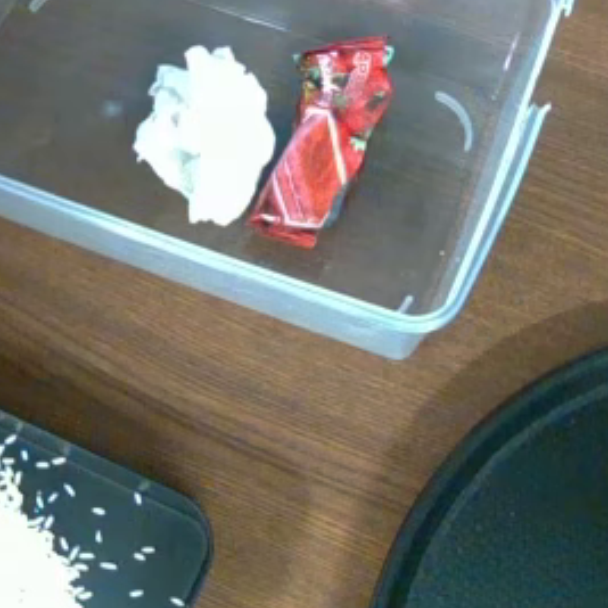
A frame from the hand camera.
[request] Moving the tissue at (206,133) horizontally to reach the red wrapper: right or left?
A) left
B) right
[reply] B)
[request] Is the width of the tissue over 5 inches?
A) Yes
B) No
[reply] B)
